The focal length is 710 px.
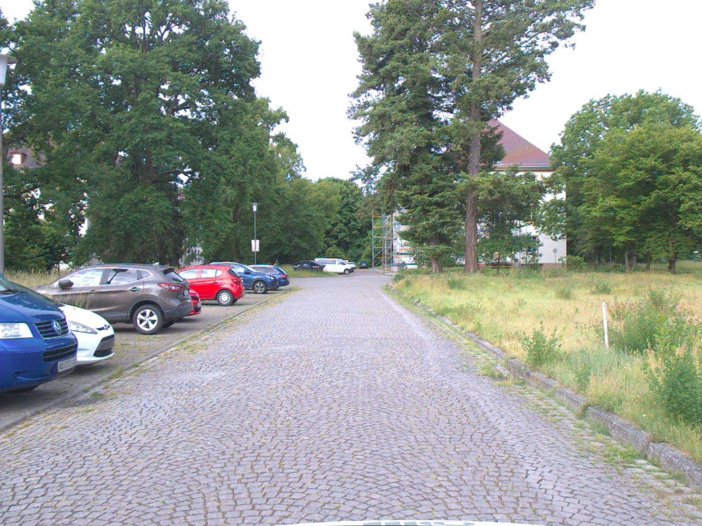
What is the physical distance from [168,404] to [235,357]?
4039 mm

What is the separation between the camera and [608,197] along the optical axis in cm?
5522

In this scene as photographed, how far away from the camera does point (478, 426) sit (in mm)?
6705

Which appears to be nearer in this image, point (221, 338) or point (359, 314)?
point (221, 338)

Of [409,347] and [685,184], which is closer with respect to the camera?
[409,347]

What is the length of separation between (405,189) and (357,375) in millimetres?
41574

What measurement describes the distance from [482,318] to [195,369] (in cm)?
787

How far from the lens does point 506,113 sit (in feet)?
159

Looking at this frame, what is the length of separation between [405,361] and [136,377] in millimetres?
4143

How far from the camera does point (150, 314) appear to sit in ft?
55.4

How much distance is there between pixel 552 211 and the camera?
7597cm

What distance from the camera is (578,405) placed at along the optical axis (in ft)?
25.3

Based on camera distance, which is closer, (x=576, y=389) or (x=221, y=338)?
(x=576, y=389)

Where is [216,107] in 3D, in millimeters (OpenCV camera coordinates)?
(-10782, -11888, 57129)

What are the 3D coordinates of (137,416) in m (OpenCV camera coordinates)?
(-2.23, 1.53, 7.52)

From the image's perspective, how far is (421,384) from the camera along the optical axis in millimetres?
9099

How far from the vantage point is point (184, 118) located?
202 feet

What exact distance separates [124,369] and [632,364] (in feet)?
24.5

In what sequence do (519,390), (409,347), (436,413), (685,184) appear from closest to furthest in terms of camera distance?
(436,413), (519,390), (409,347), (685,184)

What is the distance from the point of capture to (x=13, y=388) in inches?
318

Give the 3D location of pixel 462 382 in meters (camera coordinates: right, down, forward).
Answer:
(1.48, 1.51, 9.37)

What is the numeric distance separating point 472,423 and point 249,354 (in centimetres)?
649

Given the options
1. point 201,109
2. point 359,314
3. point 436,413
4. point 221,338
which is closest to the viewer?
point 436,413
